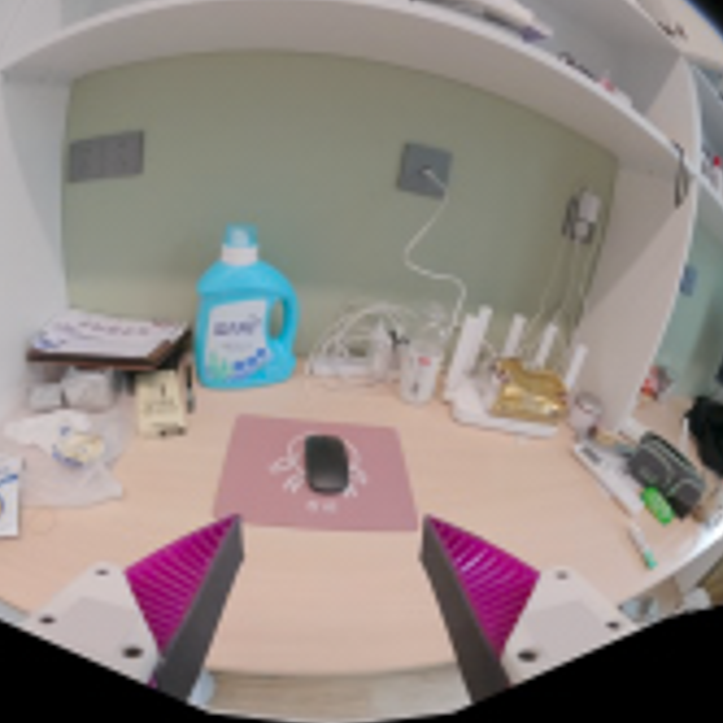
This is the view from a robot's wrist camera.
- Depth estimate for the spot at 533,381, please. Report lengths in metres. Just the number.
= 0.651
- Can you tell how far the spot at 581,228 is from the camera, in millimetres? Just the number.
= 693
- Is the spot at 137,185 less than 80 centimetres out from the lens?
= Yes
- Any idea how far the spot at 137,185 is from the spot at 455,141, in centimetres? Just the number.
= 58.8
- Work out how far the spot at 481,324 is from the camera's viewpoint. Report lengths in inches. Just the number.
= 27.9
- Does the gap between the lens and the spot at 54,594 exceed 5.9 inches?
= Yes
